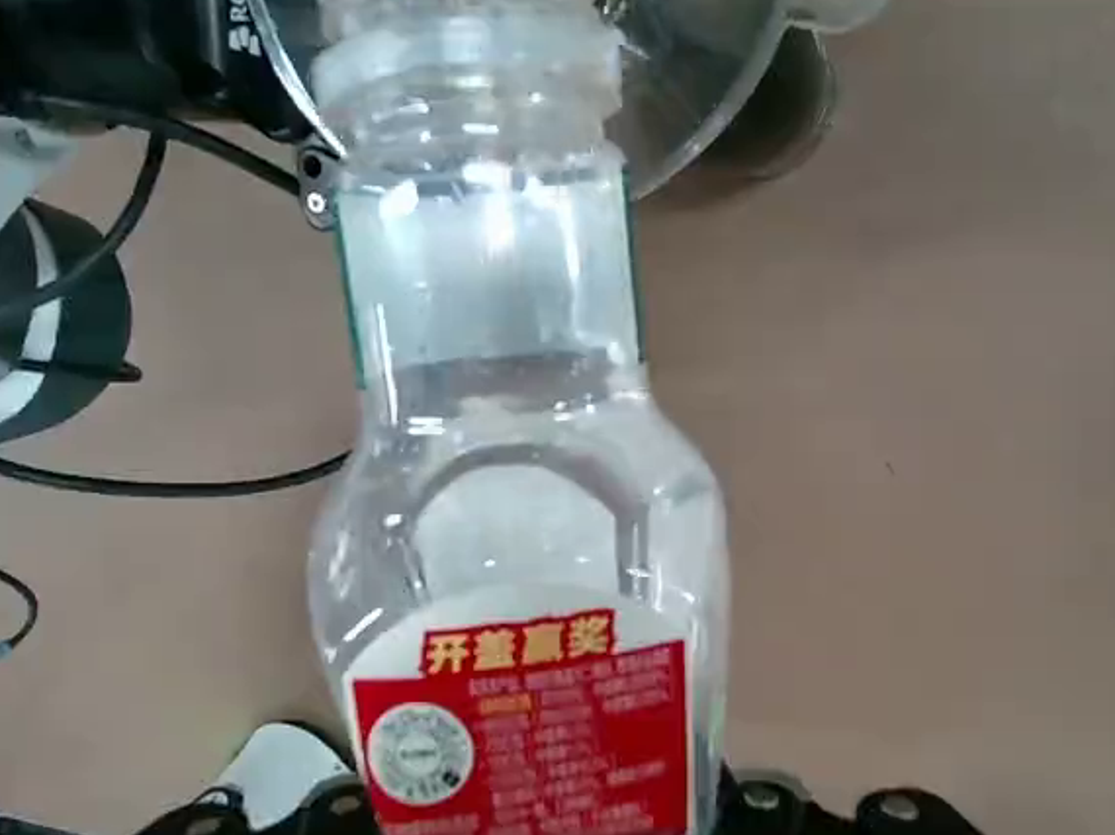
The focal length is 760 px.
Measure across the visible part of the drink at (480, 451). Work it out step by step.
True size: about 5.0 cm
Edges: (355, 451), (697, 451)
Apparent size = 697 - 355 = 342 px
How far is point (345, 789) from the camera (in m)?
0.109
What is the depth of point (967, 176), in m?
0.446
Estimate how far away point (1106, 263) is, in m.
0.437
